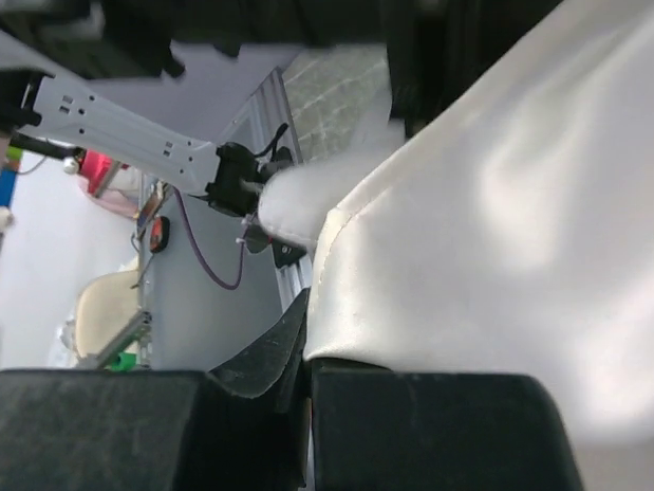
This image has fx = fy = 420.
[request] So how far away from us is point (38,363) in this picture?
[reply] 75.7 in
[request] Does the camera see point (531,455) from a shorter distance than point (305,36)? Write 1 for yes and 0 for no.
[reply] 1
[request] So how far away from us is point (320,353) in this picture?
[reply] 3.4 in
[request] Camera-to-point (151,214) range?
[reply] 41.1 in
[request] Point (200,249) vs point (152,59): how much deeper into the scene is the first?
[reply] 24.9 in
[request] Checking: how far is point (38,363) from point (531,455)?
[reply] 94.0 in
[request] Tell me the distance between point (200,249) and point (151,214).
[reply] 12.1 in
